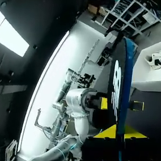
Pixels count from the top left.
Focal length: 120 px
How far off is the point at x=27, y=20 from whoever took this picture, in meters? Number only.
2.936
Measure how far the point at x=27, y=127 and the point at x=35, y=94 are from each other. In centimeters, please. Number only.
152.5
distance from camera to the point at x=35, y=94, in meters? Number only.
4.621
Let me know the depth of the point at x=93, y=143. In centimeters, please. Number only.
8.0
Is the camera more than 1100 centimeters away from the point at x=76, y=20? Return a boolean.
false
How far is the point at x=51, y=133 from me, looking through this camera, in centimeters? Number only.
182.4
